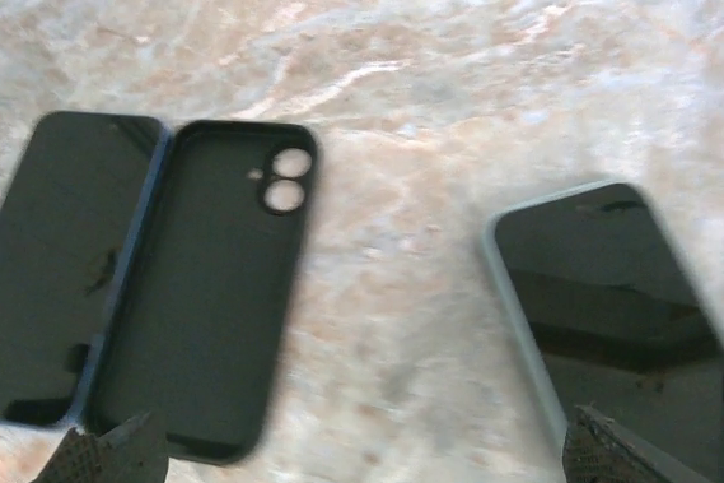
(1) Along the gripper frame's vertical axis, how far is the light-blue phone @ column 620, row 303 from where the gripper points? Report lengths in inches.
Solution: 1.1 in down
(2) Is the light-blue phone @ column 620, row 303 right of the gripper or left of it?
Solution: right
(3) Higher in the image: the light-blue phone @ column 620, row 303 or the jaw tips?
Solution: the light-blue phone @ column 620, row 303
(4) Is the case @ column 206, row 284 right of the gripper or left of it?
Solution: left
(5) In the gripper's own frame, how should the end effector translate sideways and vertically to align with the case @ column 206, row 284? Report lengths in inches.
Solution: 2.7 in left, then 1.3 in down
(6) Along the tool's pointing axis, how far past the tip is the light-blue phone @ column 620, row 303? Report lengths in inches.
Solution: 3.7 in
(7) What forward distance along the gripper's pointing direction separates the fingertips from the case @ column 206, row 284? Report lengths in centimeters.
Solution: 11.6 cm
